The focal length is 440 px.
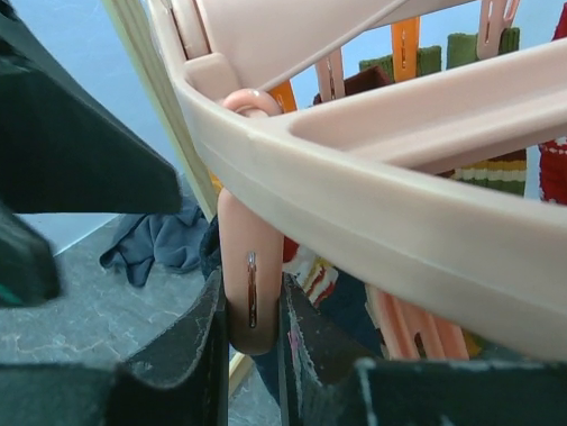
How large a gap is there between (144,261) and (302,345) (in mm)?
657

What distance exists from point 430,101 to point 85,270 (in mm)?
748

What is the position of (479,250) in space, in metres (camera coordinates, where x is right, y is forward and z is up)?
(0.029, 0.067, -0.006)

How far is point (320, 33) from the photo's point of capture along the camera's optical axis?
163 millimetres

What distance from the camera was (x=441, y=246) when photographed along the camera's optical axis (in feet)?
0.232

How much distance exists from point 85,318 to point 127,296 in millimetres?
70

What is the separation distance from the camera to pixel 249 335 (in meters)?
0.129

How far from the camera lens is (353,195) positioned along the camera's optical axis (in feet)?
0.257

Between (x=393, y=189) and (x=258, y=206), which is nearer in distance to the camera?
(x=393, y=189)

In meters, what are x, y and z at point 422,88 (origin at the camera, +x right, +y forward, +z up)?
(0.034, 0.109, 0.030)

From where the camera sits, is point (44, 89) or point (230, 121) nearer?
point (230, 121)

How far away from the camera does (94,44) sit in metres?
0.774

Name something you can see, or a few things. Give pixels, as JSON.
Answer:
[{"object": "hanger", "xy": [376, 210]}]

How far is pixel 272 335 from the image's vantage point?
0.429ft

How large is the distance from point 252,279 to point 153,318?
1.775 feet

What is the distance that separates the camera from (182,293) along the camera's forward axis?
63.9 centimetres

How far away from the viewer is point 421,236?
0.072 metres

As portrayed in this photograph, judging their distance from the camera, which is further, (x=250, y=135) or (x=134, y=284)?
(x=134, y=284)
